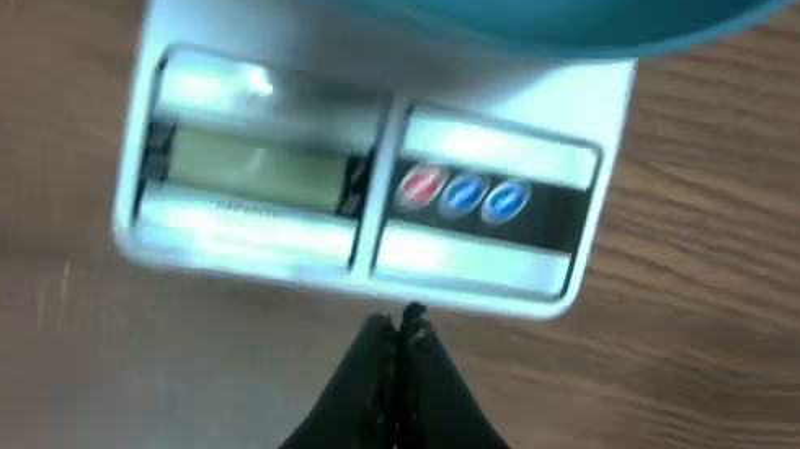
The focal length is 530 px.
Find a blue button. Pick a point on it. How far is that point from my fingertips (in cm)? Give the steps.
Where the fingertips would meet: pixel (399, 344), depth ~ 9.5 cm
Blue button: pixel (506, 201), depth ~ 17.4 cm
Ahead = object depth - fingertip depth = 17.4 - 9.5 = 7.9 cm
Right of the fingertips ~ 3.4 cm
Down from the fingertips ~ -1.9 cm
Total distance = sqrt(ahead**2 + right**2 + down**2) = sqrt(7.9**2 + 3.4**2 + (-1.9)**2) = 8.8 cm
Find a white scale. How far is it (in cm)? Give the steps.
Position in the image: (358, 162)
Opposite edges: (135, 65), (610, 171)
Apparent span = sqrt((610 - 135)**2 + (171 - 65)**2) = 487 px
Actual span ~ 15.2 cm
Depth = focal length * actual span / apparent span = 530 * 15.2 / 487 = 16.5 cm
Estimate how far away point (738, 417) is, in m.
0.212
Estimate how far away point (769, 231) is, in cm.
21.3
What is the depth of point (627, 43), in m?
0.090
